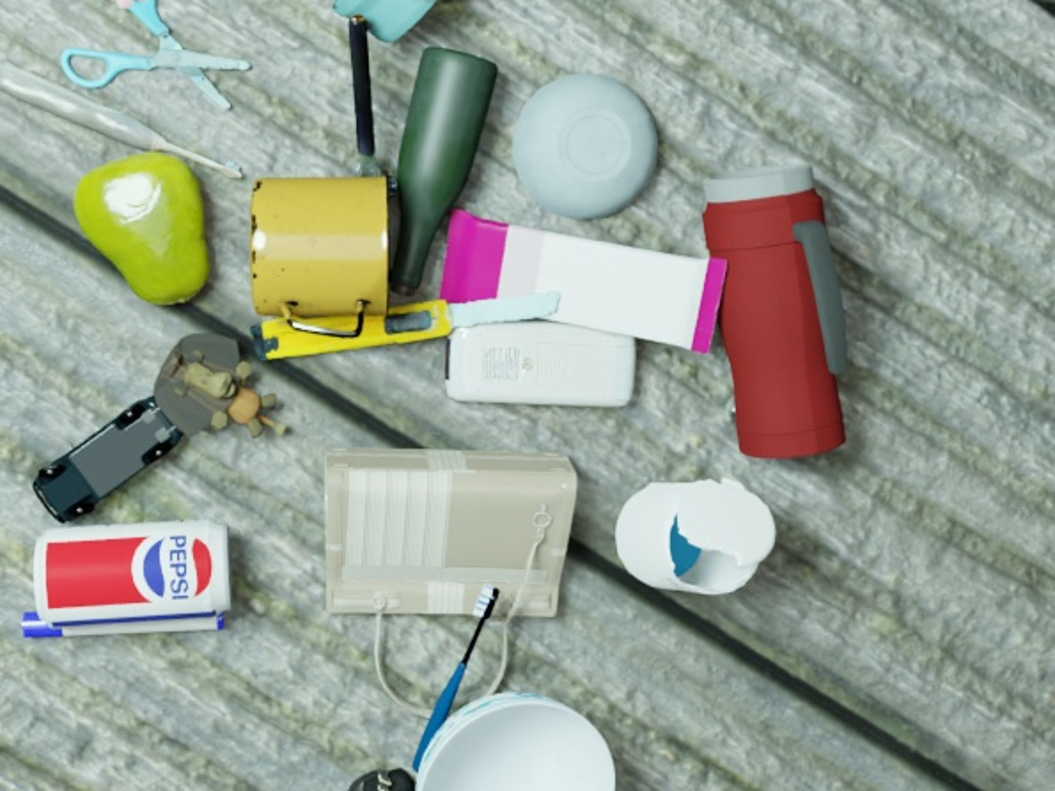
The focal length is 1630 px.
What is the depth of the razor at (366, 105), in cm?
112.3
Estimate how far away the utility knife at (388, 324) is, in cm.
116.0
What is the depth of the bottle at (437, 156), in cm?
114.7
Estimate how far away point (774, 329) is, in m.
1.103
